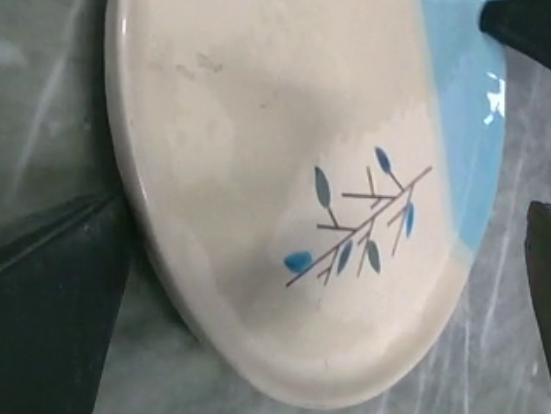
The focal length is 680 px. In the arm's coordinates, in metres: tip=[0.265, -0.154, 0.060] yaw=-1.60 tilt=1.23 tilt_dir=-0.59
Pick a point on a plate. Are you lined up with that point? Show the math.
Plate: at (309, 78)
Where the gripper would land if lowered vertically: (209, 205)
Gap right in the picture ~ 0.039 m
Gap up in the picture ~ 0.036 m
Picture right, in the arm's axes = (cos(yaw), sin(yaw)) = (cos(-1.60), sin(-1.60)) = (-0.029, -1.000)
Picture up, in the arm's axes = (-sin(yaw), cos(yaw)) = (1.000, -0.029)
Move = gap right * picture right + gap up * picture up = 0.039 * (-0.029, -1.000) + 0.036 * (1.000, -0.029) = (0.035, -0.040) m
Goal = tip + move = (0.265, -0.154) + (0.035, -0.040) = (0.300, -0.194) m
Length of the move = sqrt(0.035**2 + (-0.040)**2) = 0.053 m
Lined up (within 0.02 m)? 0.053 >= 0.02, so no
